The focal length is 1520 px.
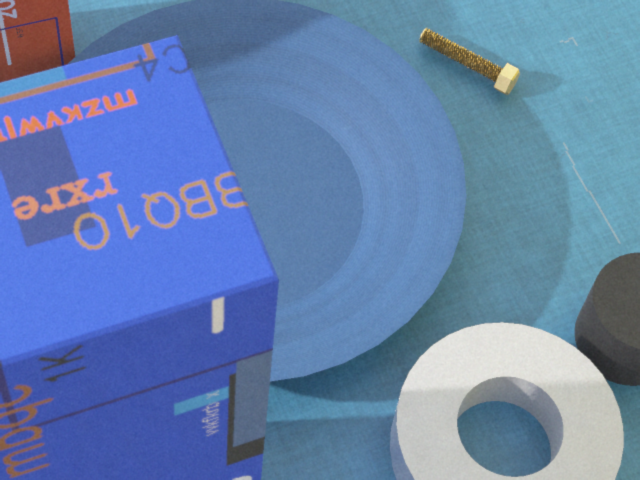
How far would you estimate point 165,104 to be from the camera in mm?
282

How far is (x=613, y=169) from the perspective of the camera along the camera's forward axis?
20.45 inches

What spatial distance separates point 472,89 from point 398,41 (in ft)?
0.106

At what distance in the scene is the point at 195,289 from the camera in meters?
0.264

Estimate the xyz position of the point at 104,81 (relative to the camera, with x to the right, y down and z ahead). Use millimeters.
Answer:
(-40, -30, 283)

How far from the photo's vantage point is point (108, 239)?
0.267 meters

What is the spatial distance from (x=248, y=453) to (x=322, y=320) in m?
0.138

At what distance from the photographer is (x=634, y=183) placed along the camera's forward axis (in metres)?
0.517

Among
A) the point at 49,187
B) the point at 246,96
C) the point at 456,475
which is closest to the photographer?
the point at 49,187

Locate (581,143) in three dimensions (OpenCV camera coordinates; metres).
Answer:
(0.090, -0.033, 0.524)

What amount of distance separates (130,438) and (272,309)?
1.91 inches

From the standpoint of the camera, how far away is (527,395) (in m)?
0.466

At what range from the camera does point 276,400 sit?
0.470 m

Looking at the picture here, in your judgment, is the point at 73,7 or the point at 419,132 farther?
the point at 73,7

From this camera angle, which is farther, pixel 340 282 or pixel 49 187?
pixel 340 282

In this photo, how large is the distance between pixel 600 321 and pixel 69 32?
19.7 centimetres

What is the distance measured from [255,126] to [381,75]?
0.151ft

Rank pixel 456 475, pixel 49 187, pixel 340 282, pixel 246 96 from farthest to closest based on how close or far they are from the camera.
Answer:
pixel 246 96 → pixel 340 282 → pixel 456 475 → pixel 49 187

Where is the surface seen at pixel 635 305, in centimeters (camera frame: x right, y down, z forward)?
(9.6, 2.0, 46.4)

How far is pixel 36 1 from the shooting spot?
0.483 metres

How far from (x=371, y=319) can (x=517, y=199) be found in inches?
3.05

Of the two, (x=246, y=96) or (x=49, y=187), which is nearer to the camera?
(x=49, y=187)

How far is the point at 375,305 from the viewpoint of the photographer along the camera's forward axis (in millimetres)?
471
